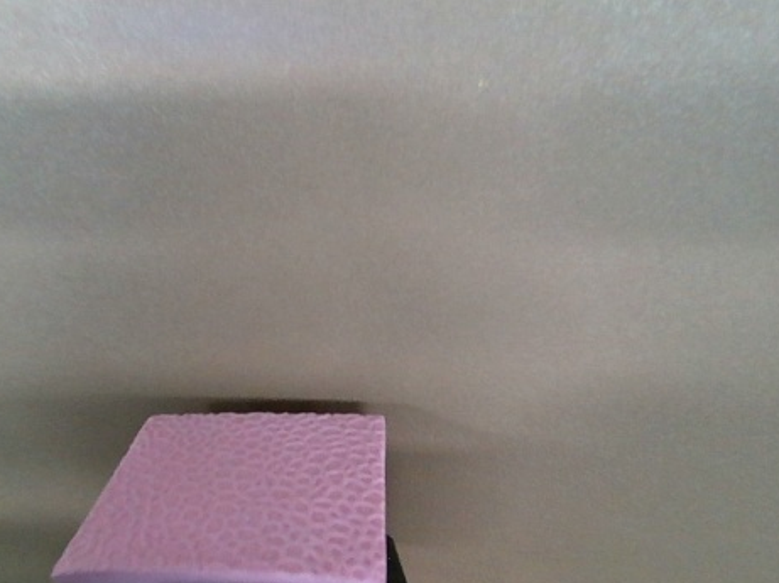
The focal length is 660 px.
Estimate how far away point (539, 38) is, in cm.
13.6
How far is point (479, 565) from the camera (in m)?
0.187
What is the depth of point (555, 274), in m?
0.153
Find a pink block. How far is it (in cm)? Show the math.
Position in the image: (223, 568)
Endpoints: (54, 570), (384, 570)
Apparent span = 384 - 54 = 330 px
True span ≈ 5.9 cm
Depth = focal length * true span / apparent span = 660 * 5.9 / 330 = 11.8 cm
